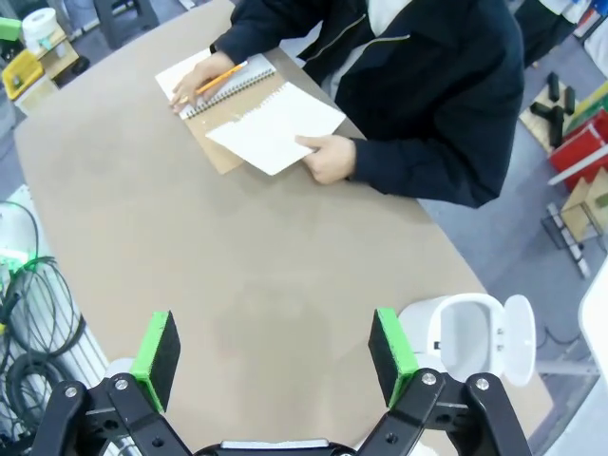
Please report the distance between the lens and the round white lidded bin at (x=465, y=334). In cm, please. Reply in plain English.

The round white lidded bin at (x=465, y=334) appears at a camera distance of 51.4 cm.

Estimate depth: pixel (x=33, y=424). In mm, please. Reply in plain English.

Pixel (x=33, y=424) has a depth from the camera of 518 mm.

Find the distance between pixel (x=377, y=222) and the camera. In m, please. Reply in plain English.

Pixel (x=377, y=222) appears at a camera distance of 0.574 m.

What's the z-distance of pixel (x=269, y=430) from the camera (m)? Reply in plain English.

From the viewpoint of this photo, pixel (x=269, y=430) is 0.481 m away.

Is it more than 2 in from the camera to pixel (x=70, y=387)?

Yes.

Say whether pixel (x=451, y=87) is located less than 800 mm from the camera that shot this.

Yes.

